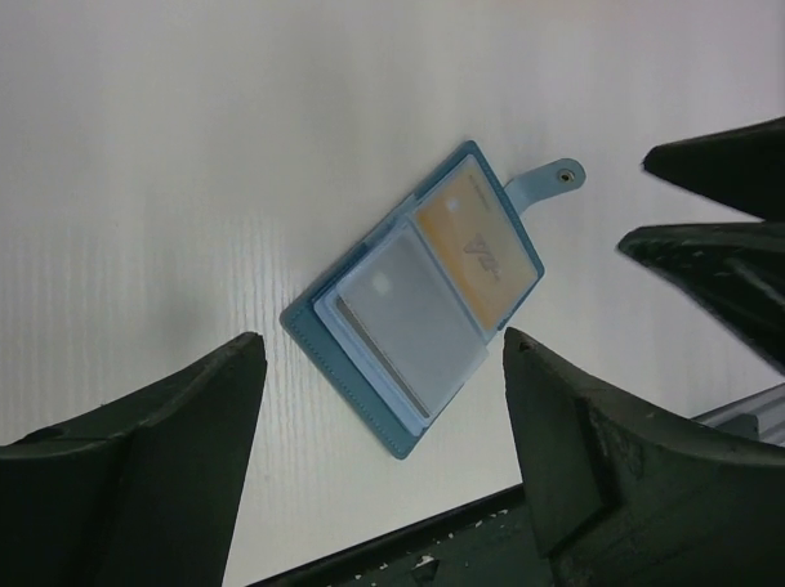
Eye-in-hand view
How far away from the viewer does the tan-yellow card sit? (in cm) Tell me briefly.
Answer: Maybe 28.9 centimetres.
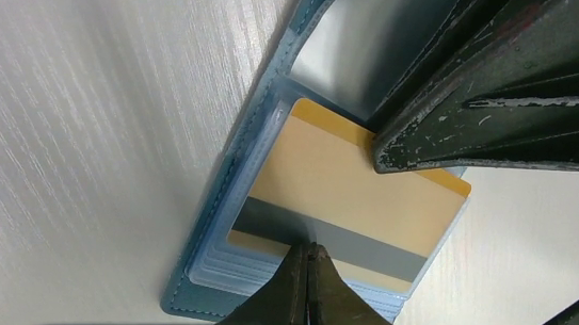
How far away from the viewer does the card holder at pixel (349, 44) sit? (in cm) Tell me briefly.
Answer: Maybe 13.4 centimetres.
